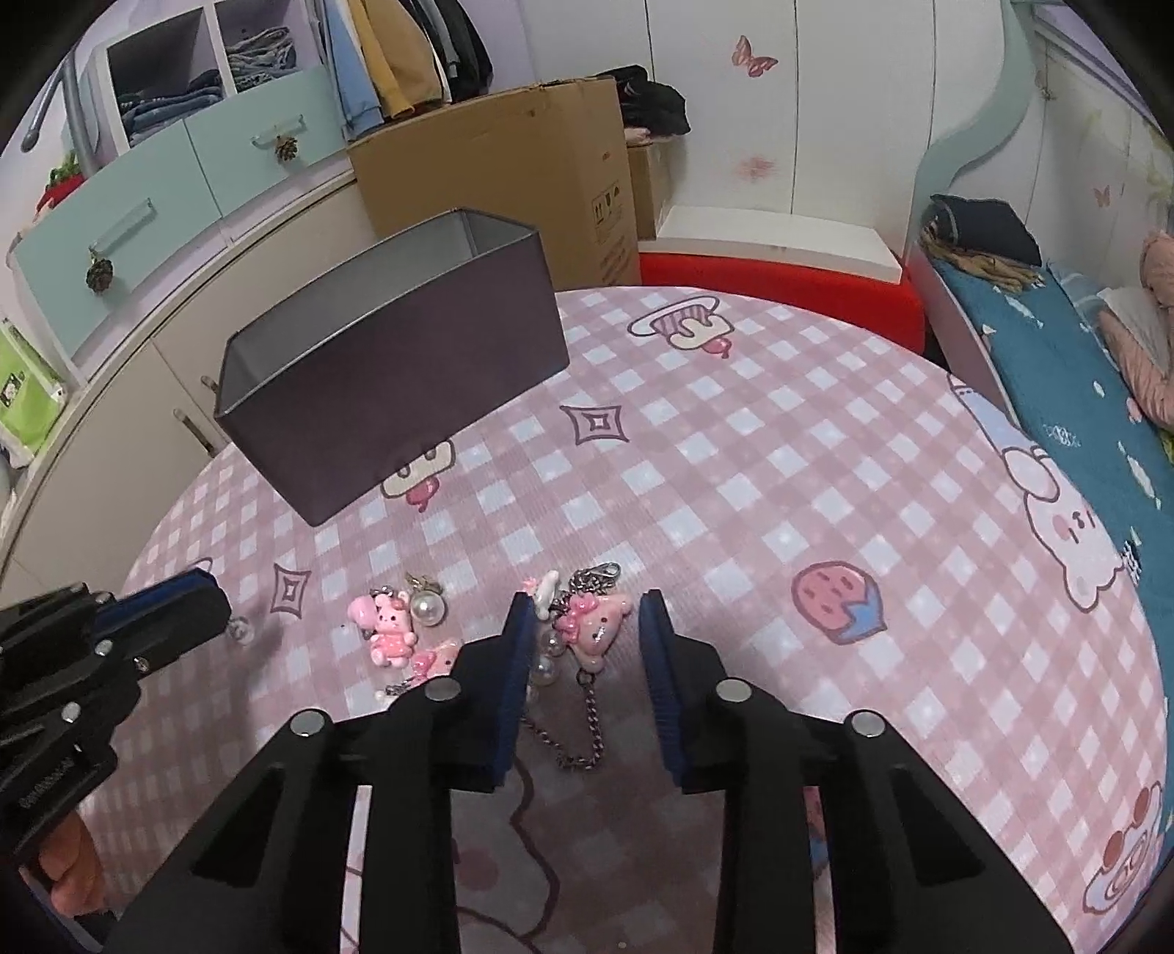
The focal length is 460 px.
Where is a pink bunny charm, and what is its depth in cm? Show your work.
Position in the image: (588, 624)
Edge pixels: (565, 612), (615, 637)
Span in pixels = √((615 − 565)² + (637 − 612)²) = 56 px
Actual span ≈ 1.5 cm
Depth = focal length × actual span / span in pixels = 460 × 1.5 / 56 = 12.3 cm
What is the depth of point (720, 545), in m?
0.139
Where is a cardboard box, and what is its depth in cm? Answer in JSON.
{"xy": [646, 160], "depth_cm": 82.6}
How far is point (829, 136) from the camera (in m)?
0.825
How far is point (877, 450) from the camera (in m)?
0.150
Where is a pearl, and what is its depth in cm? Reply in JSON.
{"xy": [425, 604], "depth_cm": 13.3}
